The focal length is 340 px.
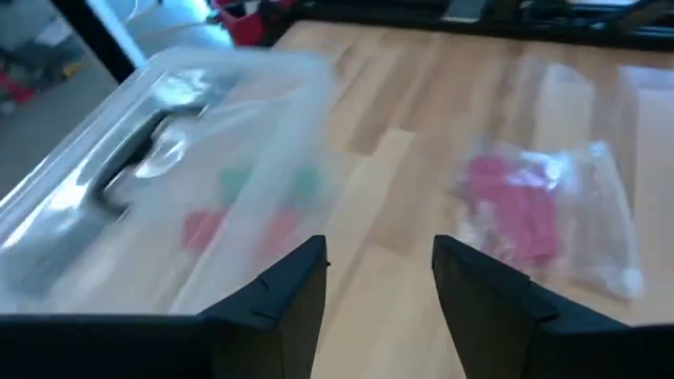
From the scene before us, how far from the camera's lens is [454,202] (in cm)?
36.2

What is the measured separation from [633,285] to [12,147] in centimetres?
295.6

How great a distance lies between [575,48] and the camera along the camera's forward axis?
0.470 metres

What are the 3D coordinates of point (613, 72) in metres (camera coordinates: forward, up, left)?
(0.430, 0.155, -0.350)

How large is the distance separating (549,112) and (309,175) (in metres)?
0.301

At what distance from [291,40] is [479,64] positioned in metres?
0.331

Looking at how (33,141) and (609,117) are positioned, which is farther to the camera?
(33,141)

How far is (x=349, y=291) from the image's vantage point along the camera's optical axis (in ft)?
1.068

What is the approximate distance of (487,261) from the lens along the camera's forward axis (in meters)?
0.084

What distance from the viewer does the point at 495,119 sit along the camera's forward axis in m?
0.419

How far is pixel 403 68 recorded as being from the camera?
0.508 metres

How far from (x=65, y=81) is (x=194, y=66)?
3.005m

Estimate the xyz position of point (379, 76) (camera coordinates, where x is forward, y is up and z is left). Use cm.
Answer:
(50.8, 17.5, -5.9)

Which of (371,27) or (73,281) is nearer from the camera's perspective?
(73,281)

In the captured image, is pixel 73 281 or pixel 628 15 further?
pixel 628 15

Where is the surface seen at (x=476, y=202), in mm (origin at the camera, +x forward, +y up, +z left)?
(357, -10, -144)

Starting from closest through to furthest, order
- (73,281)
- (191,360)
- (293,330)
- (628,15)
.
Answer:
(191,360) < (293,330) < (73,281) < (628,15)

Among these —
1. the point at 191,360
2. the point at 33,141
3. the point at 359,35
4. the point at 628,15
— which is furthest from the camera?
the point at 33,141

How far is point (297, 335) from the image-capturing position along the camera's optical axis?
7.1cm

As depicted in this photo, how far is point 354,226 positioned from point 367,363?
0.134 m

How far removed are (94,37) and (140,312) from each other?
1.431 meters

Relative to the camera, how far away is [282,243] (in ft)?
1.117

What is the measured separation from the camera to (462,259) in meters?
0.085
